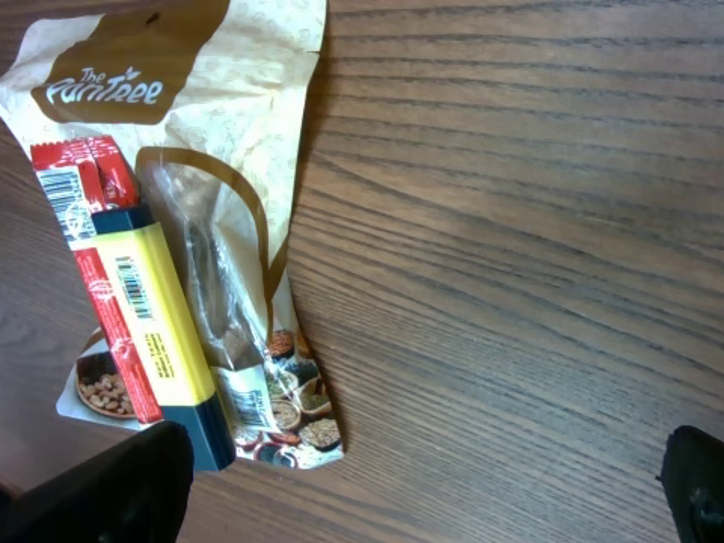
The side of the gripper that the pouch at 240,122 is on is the left.
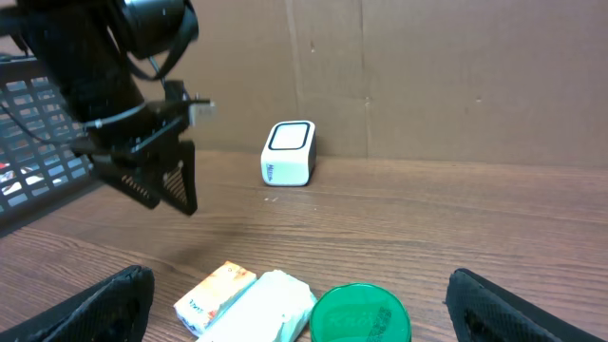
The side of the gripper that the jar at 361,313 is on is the right.
